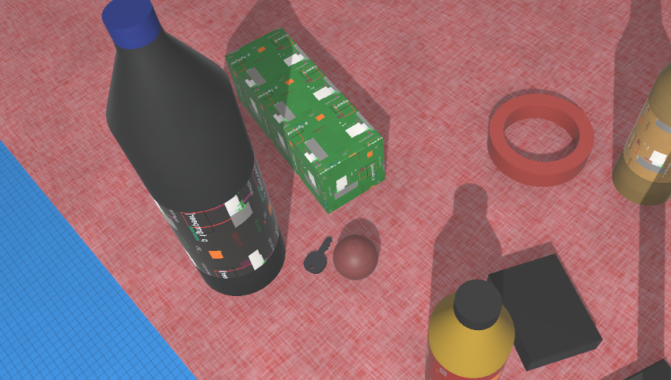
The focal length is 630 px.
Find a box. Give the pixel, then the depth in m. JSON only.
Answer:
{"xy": [545, 312], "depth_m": 0.540}

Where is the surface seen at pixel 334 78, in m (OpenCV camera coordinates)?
(-0.001, -0.132, 0.746)

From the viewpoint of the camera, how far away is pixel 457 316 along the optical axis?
0.407 meters

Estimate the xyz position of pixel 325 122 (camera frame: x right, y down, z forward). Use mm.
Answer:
(-10, -66, 615)

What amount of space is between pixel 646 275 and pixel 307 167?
33.1 cm

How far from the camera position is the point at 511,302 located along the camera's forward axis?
54.8 cm

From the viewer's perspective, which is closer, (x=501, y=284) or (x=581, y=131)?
(x=501, y=284)

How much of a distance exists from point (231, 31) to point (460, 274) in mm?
436

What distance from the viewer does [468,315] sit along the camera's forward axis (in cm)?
39.8

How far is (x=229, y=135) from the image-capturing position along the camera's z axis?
0.437 m

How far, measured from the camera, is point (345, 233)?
63.0 centimetres

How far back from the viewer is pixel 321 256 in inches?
24.16

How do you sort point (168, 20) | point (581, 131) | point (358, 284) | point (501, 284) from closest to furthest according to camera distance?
point (501, 284)
point (358, 284)
point (581, 131)
point (168, 20)

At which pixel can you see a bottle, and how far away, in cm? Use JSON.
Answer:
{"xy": [469, 335], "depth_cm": 41.4}

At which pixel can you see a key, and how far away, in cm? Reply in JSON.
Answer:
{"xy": [317, 258], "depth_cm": 61.3}

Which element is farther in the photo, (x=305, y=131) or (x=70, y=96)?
(x=70, y=96)

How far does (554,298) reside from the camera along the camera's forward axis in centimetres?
54.6

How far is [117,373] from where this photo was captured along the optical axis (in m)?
1.266

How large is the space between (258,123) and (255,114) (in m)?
0.016

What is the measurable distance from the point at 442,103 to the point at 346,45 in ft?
0.489
